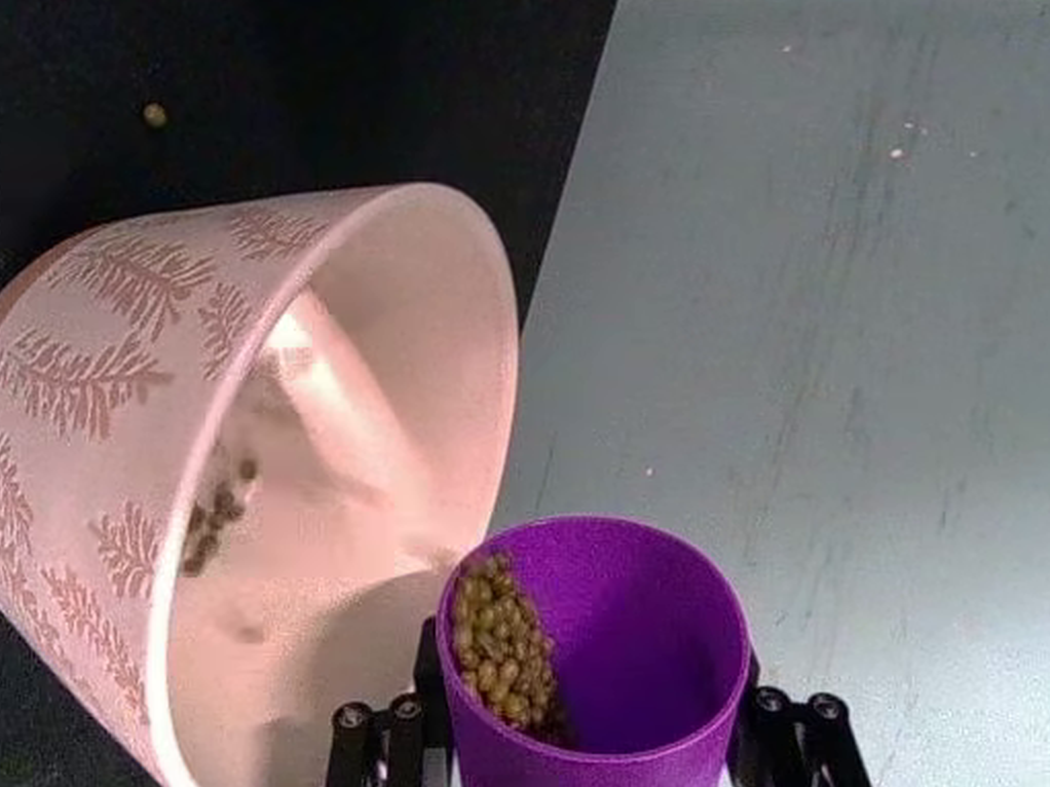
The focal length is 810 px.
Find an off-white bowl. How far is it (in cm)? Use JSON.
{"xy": [114, 434], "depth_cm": 12.6}
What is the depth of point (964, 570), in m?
0.63
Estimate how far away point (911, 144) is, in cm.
70.4
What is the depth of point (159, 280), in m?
0.14
